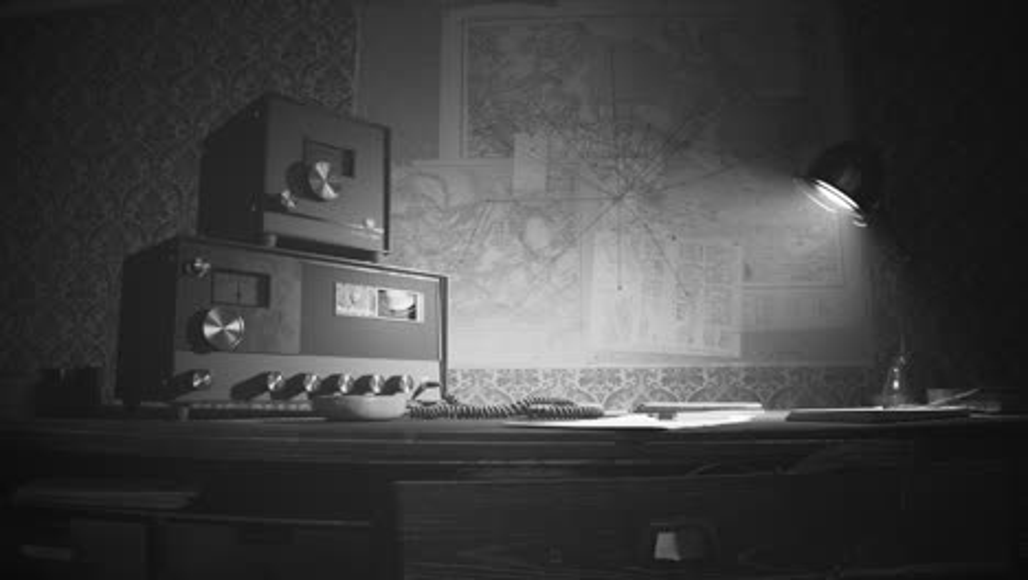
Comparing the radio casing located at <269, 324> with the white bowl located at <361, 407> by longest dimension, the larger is the radio casing.
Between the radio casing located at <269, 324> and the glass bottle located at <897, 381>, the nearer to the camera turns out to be the radio casing.
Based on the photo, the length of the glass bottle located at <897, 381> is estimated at 114mm.
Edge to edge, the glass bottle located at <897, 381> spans 46mm.
